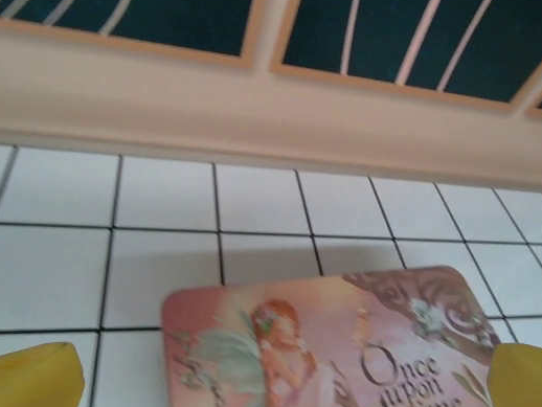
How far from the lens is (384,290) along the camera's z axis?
30.7cm

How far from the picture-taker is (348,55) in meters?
0.438

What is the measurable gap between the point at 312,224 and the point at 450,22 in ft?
0.832

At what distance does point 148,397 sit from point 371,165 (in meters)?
0.388

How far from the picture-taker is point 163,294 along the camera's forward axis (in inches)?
13.89

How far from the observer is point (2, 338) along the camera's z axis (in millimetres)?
300

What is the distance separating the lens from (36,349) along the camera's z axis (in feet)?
0.284

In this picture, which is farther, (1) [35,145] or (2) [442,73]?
(2) [442,73]

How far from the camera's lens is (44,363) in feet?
0.270

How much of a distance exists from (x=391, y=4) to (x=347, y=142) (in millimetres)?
173

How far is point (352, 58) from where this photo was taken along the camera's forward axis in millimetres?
441

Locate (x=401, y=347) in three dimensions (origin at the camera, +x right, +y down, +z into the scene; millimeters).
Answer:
(89, 99, 278)

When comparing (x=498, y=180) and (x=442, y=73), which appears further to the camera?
(x=498, y=180)

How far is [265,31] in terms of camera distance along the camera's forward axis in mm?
406

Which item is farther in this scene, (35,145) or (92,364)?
(35,145)

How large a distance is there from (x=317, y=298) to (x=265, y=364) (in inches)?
2.45

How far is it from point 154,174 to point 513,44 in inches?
16.50

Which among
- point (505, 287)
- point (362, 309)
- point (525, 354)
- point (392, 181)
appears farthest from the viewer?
point (392, 181)

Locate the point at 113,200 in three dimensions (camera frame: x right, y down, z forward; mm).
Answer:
(-153, -3, 405)

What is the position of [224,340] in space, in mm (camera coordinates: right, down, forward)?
(-28, 84, 253)

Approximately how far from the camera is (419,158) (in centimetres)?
56.9

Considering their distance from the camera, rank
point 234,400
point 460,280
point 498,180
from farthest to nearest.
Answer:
point 498,180, point 460,280, point 234,400

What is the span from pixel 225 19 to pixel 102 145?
0.612 feet
